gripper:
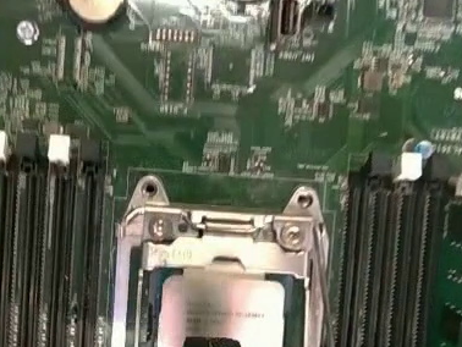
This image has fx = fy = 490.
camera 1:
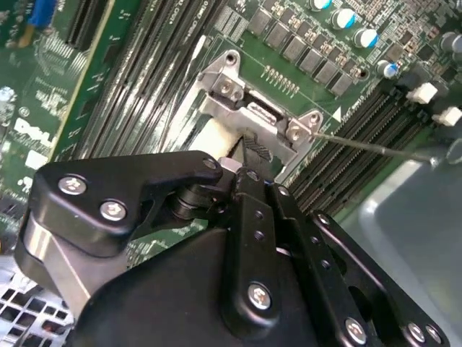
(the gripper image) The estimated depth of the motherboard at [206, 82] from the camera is 17 cm.
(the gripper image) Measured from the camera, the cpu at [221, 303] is 17 cm away.
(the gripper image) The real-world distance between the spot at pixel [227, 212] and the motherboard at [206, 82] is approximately 5 cm.
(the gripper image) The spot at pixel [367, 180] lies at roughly 17 cm from the camera.
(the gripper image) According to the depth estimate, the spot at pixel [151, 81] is 17 cm from the camera.
